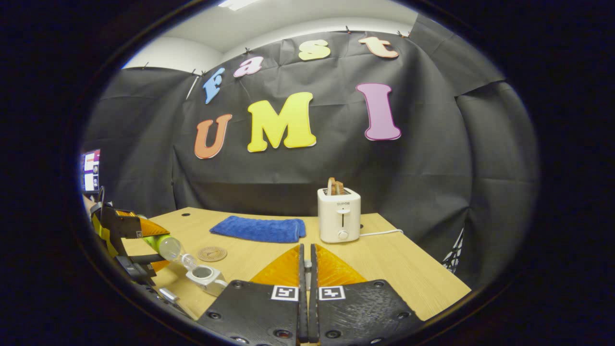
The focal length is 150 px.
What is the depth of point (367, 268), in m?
0.273
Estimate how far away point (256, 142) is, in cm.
70.3
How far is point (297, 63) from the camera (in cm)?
67.4
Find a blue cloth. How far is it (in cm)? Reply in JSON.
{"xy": [272, 231], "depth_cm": 50.1}
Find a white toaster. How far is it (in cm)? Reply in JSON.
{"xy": [340, 205], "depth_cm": 40.3}
